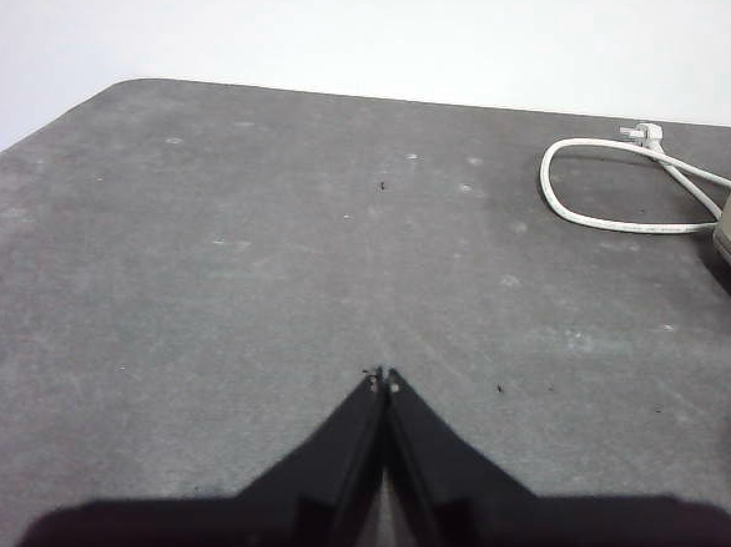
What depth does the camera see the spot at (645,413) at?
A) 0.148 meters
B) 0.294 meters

B

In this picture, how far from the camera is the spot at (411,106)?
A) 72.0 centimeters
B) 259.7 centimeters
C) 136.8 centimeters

A

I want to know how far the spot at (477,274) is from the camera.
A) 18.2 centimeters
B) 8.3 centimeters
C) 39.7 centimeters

C

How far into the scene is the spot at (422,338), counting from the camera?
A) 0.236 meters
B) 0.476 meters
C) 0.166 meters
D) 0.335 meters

D

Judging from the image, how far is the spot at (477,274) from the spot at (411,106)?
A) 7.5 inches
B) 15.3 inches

B

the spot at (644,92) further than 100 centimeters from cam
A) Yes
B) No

B

